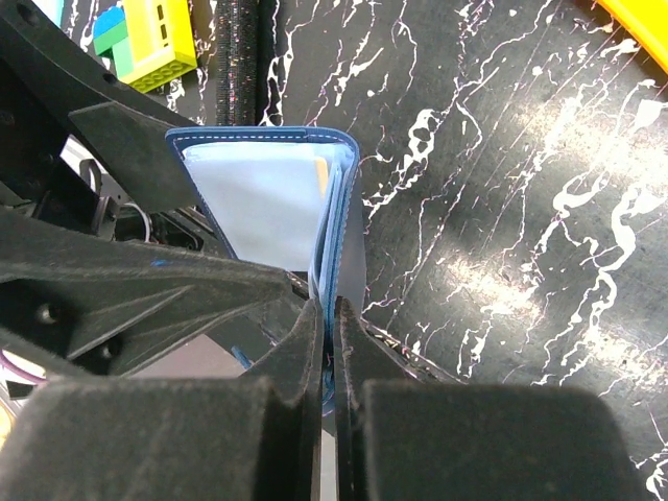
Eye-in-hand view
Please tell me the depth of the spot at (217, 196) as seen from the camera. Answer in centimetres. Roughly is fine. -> 18 centimetres
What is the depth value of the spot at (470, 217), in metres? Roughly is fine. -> 0.35 metres
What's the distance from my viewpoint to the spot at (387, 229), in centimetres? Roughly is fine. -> 38 centimetres
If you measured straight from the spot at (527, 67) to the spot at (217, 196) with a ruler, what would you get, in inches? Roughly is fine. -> 10 inches
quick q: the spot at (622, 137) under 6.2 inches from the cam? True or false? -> False
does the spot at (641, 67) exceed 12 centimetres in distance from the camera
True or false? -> True
